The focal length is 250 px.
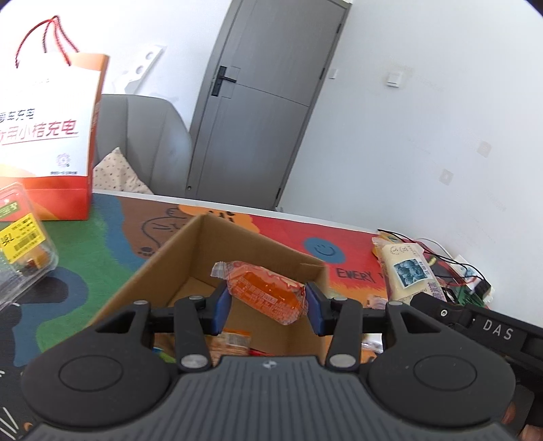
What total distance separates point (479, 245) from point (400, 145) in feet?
1.894

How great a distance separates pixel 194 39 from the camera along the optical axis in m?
1.296

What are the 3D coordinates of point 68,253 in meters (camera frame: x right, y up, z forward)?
(-0.273, -0.035, 0.263)

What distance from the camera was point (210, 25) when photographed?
4.152 ft

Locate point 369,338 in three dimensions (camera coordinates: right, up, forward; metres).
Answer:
(0.133, -0.146, 0.292)

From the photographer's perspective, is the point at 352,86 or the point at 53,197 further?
the point at 352,86

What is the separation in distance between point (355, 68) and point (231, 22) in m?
0.888

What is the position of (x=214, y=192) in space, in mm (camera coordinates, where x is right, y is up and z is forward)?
(-427, 277, 1973)

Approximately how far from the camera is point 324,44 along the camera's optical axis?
1511 millimetres

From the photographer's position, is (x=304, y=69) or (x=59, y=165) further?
(x=304, y=69)

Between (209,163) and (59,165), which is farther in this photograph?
(209,163)

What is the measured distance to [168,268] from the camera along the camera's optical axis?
0.738 ft

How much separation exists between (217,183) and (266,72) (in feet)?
3.059

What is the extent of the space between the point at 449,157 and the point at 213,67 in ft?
4.961

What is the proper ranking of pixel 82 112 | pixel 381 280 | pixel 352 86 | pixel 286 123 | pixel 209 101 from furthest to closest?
pixel 286 123
pixel 209 101
pixel 352 86
pixel 381 280
pixel 82 112

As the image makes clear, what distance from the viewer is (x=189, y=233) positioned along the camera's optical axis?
25.0 centimetres

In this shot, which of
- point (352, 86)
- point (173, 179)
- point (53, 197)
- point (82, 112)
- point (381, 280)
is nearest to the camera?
point (82, 112)

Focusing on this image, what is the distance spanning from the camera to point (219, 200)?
2.018 m

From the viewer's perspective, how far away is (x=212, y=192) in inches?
77.19

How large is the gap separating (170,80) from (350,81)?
1.190 metres

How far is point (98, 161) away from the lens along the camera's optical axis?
25.32 inches

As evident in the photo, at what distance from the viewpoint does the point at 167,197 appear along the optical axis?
0.481 metres

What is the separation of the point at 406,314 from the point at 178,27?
188.9cm
